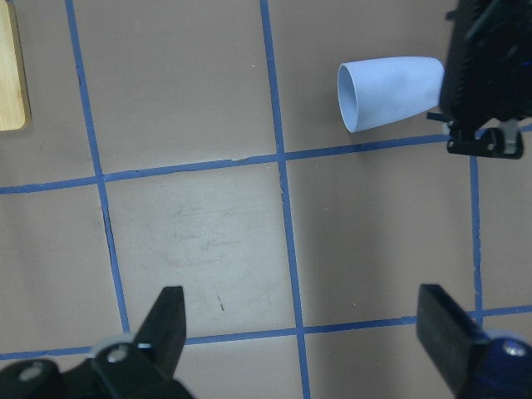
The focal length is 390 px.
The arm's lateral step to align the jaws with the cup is 96 mm to the right.
